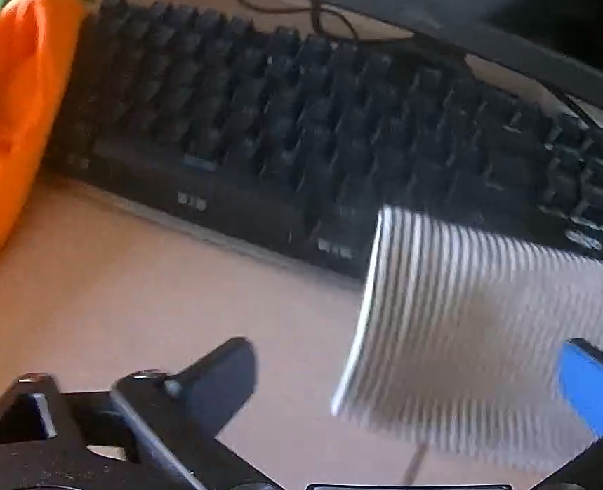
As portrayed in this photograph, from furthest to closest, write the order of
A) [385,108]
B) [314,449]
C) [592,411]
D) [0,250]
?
[385,108]
[0,250]
[314,449]
[592,411]

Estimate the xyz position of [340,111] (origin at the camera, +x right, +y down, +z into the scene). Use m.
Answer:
(0.018, -0.064, 0.247)

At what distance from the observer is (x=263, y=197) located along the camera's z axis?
0.230 meters

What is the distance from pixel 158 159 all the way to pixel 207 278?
6.1 centimetres

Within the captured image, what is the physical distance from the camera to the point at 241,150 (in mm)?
235

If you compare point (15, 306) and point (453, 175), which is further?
point (453, 175)

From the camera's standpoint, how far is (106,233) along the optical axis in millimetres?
230

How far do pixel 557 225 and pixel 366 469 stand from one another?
0.463 feet

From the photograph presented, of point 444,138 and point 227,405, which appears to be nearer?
point 227,405

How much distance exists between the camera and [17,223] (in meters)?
0.225

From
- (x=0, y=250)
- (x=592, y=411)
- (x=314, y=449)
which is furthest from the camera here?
(x=0, y=250)

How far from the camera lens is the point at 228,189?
0.232 meters

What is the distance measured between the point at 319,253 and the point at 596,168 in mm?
150

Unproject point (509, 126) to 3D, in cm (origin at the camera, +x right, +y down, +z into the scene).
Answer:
(10.4, -6.1, 24.8)

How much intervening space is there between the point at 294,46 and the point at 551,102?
0.150m

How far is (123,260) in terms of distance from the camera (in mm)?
222

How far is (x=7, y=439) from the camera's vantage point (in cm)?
8.1

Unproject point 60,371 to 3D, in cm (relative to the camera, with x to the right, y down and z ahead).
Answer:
(-9.3, 4.7, 18.1)

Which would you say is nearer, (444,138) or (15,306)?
(15,306)

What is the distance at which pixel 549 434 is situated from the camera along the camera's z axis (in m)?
0.181

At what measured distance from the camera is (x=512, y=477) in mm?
172

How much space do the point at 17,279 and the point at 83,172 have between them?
0.205 ft
